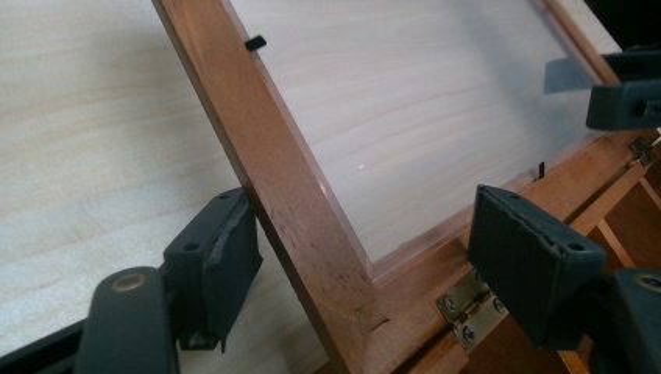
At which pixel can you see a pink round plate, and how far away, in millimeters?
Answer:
I can't spot any pink round plate.
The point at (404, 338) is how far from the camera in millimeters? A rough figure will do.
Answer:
73 millimetres.
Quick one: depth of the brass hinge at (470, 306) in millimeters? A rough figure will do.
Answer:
83 millimetres.
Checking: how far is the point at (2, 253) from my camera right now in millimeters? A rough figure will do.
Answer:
95 millimetres.
